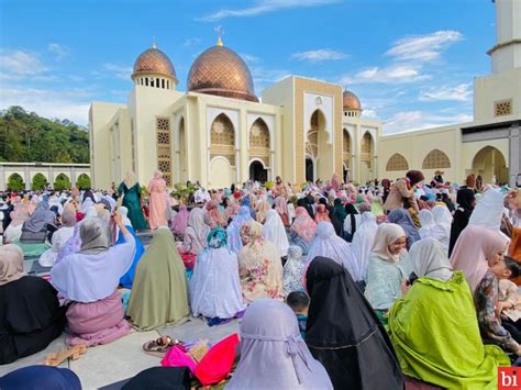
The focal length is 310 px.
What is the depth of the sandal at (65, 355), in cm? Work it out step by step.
Endpoints: (43, 363), (87, 348)
True span ≈ 33.3 cm
Span in the image = √((87 − 43)² + (363 − 348)²) = 46 px
Depth = focal length × true span ÷ span in the image = 310 × 33.3 ÷ 46 = 224.4 cm
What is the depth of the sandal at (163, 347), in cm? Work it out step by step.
Endpoints: (145, 352), (177, 340)
True span ≈ 25.8 cm
Span in the image = √((177 − 145)² + (352 − 340)²) = 34 px
Depth = focal length × true span ÷ span in the image = 310 × 25.8 ÷ 34 = 235.2 cm
